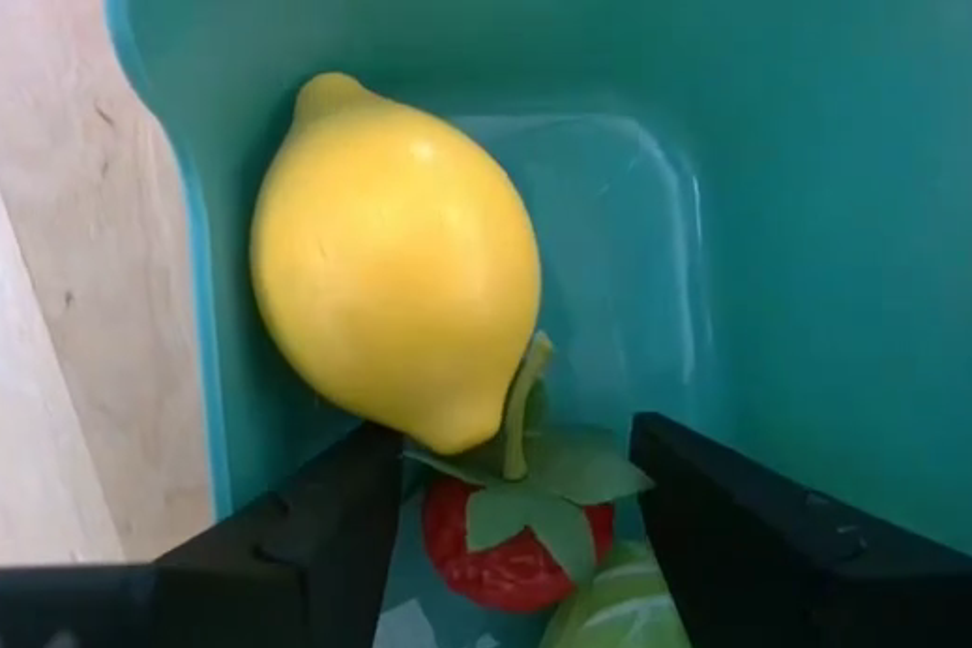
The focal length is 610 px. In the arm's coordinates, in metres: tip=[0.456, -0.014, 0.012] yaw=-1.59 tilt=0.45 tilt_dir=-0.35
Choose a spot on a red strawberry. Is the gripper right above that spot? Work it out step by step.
Red strawberry: pixel (510, 577)
Where the gripper would land: (523, 445)
Offset right in the image: about -0.004 m
Offset up in the image: about -0.020 m
Image right, in the arm's axes = (cos(yaw), sin(yaw)) = (cos(-1.59), sin(-1.59)) = (-0.019, -1.000)
Image up, in the arm's axes = (-sin(yaw), cos(yaw)) = (1.000, -0.019)
Move = offset right * image right + offset up * image up = -0.004 * (-0.019, -1.000) + (-0.020) * (1.000, -0.019) = (-0.020, 0.004) m
Goal = tip + move = (0.456, -0.014) + (-0.020, 0.004) = (0.436, -0.010) m
Distance to move = sqrt((-0.020)^2 + 0.004^2) = 0.02040 m
Lined up (within 0.02 m)? 0.02040 >= 0.02, so no
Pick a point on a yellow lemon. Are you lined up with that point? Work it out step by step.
Yellow lemon: pixel (394, 242)
Where the gripper would land: (523, 445)
Offset right in the image: about -0.025 m
Offset up in the image: about 0.030 m
Image right, in the arm's axes = (cos(yaw), sin(yaw)) = (cos(-1.59), sin(-1.59)) = (-0.019, -1.000)
Image up, in the arm's axes = (-sin(yaw), cos(yaw)) = (1.000, -0.019)
Move = offset right * image right + offset up * image up = -0.025 * (-0.019, -1.000) + 0.030 * (1.000, -0.019) = (0.030, 0.024) m
Goal = tip + move = (0.456, -0.014) + (0.030, 0.024) = (0.486, 0.010) m
Distance to move = sqrt(0.030^2 + 0.024^2) = 0.038 m
Lined up (within 0.02 m)? 0.038 >= 0.02, so no
